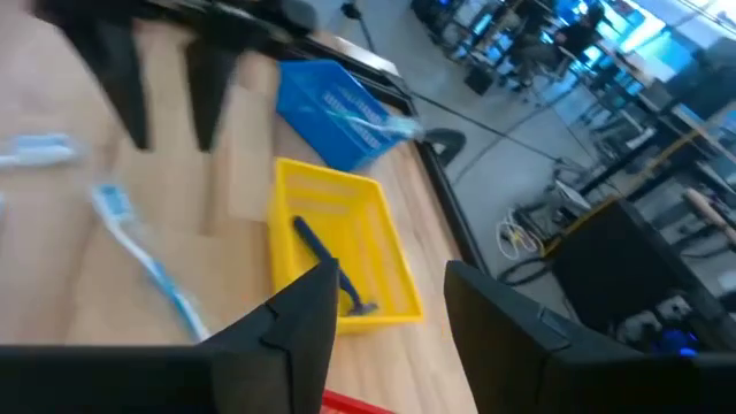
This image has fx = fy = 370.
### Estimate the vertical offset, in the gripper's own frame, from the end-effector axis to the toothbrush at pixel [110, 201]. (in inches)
1.4in down

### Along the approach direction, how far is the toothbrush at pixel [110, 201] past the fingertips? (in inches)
6.4in

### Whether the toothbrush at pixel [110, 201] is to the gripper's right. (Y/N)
N

